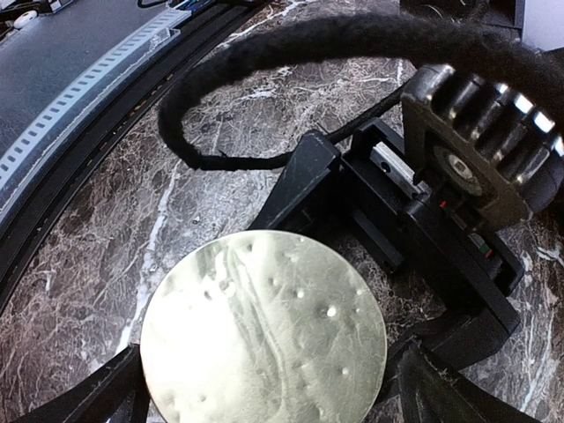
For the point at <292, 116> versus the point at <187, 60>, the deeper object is the point at <187, 60>.
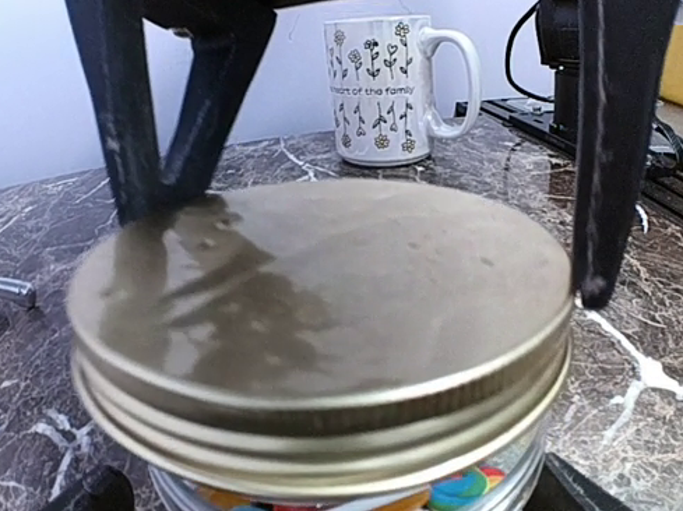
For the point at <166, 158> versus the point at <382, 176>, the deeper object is the point at <382, 176>.
